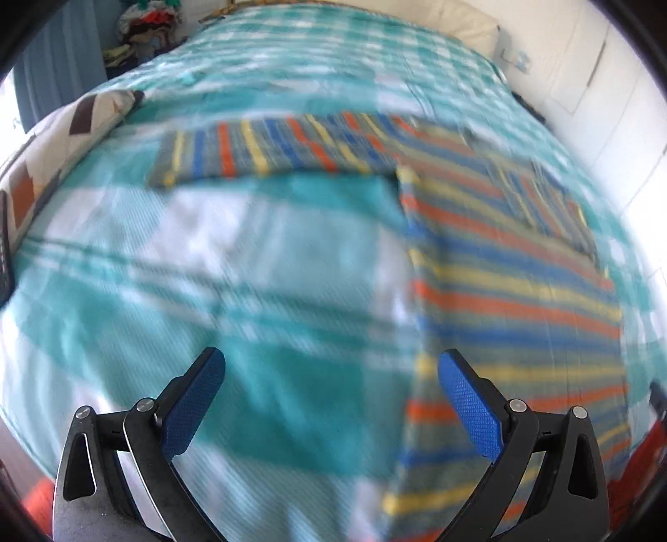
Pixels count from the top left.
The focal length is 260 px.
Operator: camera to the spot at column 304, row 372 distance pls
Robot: 13.1 centimeters
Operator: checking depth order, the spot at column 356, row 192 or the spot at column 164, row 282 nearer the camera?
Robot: The spot at column 164, row 282
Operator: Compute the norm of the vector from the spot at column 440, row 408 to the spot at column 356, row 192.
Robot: 17.5 centimeters
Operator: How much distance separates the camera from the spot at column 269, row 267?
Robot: 16.2 centimeters
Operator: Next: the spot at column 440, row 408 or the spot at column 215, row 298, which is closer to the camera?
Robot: The spot at column 440, row 408
